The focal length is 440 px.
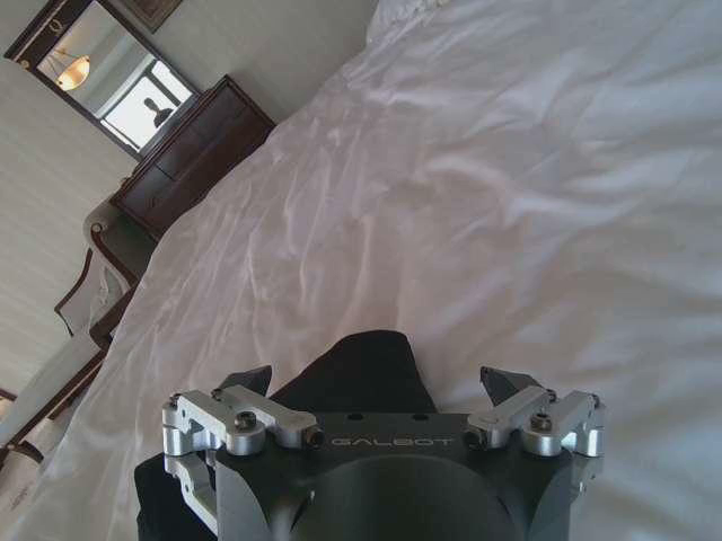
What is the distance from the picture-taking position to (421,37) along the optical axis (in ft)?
2.91

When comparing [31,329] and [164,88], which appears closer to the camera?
[164,88]

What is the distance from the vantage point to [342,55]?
337.3cm

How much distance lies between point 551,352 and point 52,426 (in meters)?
4.61

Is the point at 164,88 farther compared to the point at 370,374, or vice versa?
the point at 164,88

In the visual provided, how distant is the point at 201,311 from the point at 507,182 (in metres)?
0.56

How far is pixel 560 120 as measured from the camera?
39.9cm

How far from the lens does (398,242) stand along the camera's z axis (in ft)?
1.49

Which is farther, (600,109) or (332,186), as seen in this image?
(332,186)

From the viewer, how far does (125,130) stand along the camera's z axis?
3208 mm

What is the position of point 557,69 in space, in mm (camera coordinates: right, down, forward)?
(198, -202, 431)

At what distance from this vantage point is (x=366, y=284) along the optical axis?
17.55 inches

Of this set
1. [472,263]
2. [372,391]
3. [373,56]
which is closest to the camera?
[372,391]

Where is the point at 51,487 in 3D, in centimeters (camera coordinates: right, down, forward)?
(-43.5, 30.4, 62.5)

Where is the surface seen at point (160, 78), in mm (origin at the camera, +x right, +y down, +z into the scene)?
(-1394, -1399, 3128)

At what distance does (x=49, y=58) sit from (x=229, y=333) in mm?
3345

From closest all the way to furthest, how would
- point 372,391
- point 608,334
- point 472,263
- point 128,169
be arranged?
point 608,334 → point 372,391 → point 472,263 → point 128,169

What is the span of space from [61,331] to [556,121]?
430.7 centimetres

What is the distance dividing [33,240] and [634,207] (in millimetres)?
4106

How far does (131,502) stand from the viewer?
480 millimetres

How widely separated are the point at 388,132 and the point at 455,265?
1.249 ft

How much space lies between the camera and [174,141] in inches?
114.34

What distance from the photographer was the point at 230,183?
4.788 feet
